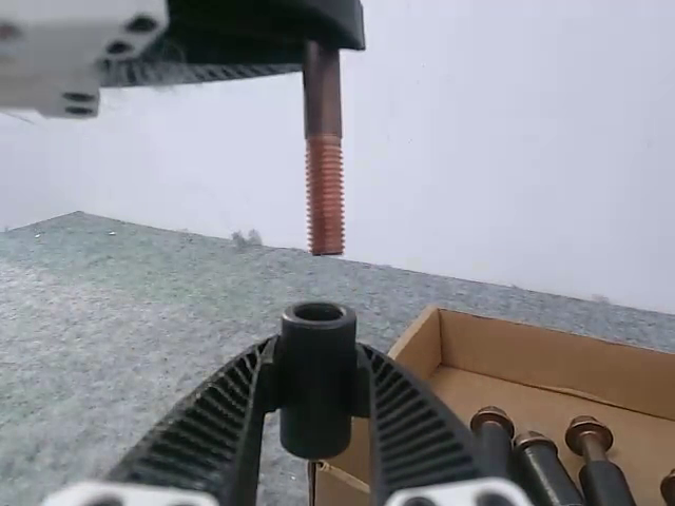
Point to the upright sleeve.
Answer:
[317, 395]

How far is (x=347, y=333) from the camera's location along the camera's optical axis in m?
0.112

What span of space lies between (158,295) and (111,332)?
62mm

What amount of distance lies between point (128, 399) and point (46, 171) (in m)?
0.511

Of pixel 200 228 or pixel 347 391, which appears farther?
pixel 200 228

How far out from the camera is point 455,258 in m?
0.439

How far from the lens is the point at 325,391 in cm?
11.2

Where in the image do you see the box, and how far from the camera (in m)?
[505,343], 0.272 m

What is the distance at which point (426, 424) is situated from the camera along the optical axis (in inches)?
3.49

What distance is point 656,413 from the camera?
24.4cm

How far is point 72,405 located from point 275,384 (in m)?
0.219

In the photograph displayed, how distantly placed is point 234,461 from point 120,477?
0.058ft

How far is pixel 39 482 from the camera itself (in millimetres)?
223

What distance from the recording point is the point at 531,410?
0.832 ft

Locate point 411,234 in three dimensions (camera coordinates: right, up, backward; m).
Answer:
(0.075, 0.013, -0.453)

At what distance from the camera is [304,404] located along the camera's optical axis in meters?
0.113

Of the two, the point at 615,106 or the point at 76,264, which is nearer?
the point at 615,106

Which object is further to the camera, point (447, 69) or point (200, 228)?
point (200, 228)

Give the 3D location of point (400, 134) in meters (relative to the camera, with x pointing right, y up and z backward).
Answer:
(0.060, 0.103, -0.429)
